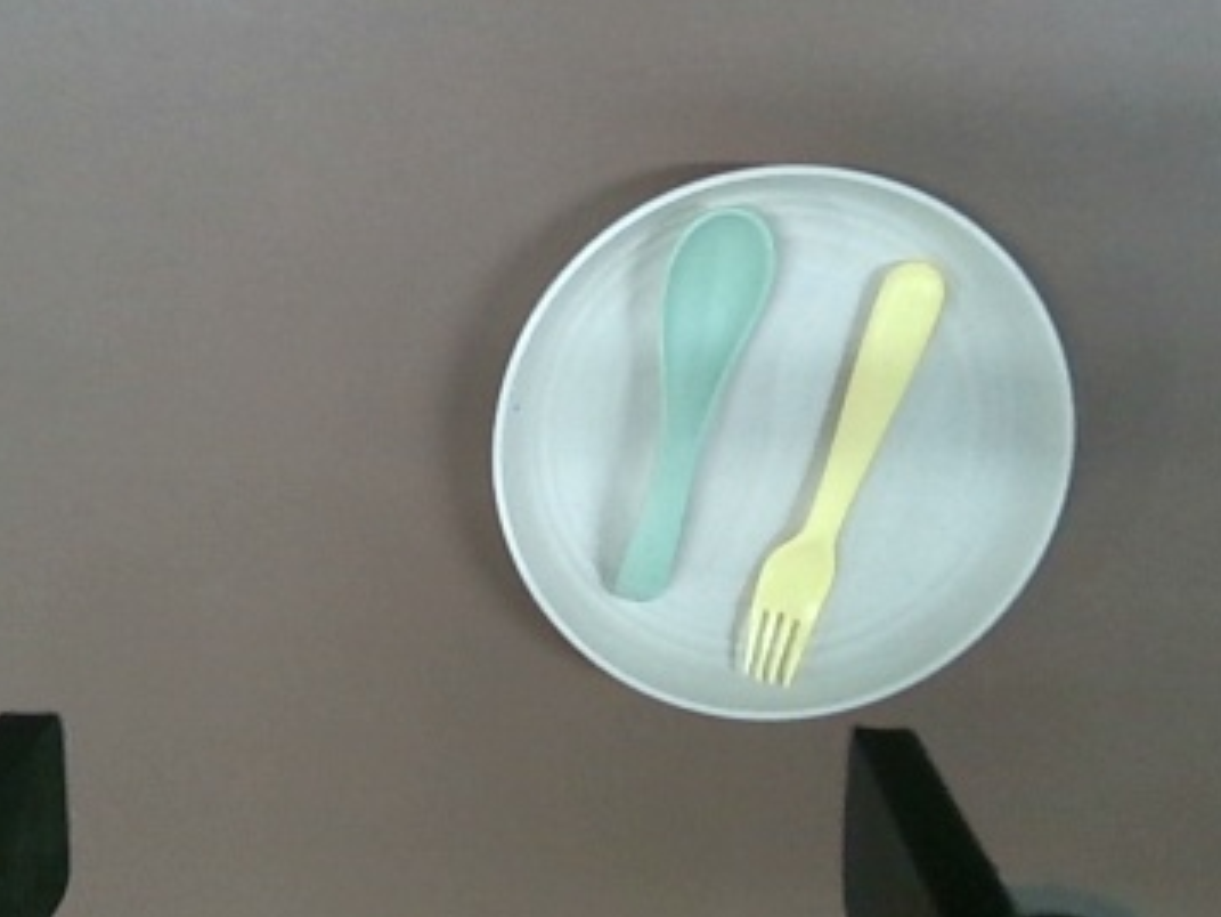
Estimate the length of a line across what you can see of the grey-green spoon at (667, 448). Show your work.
True span ≈ 14.6 cm
Opposite edges: (623, 596), (739, 210)
Span in pixels = √((739 - 623)² + (596 - 210)²) = 403 px
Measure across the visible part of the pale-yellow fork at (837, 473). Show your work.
True span ≈ 16.3 cm
Opposite edges: (756, 680), (921, 260)
Span in pixels = √((921 - 756)² + (680 - 260)²) = 451 px
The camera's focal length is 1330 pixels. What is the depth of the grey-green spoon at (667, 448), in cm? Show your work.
Depth = focal length × true span / span in pixels = 1330 × 14.6 / 403 = 48.2 cm
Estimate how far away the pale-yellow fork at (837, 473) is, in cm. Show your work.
Depth = focal length × true span / span in pixels = 1330 × 16.3 / 451 = 48.1 cm
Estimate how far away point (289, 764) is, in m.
0.499
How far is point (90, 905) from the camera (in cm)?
50.9
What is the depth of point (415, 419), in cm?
47.2
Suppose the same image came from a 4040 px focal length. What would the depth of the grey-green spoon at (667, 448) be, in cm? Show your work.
Depth = focal length × true span / span in pixels = 4040 × 14.6 / 403 = 146.4 cm
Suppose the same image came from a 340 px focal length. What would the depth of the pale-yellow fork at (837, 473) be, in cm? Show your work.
Depth = focal length × true span / span in pixels = 340 × 16.3 / 451 = 12.3 cm
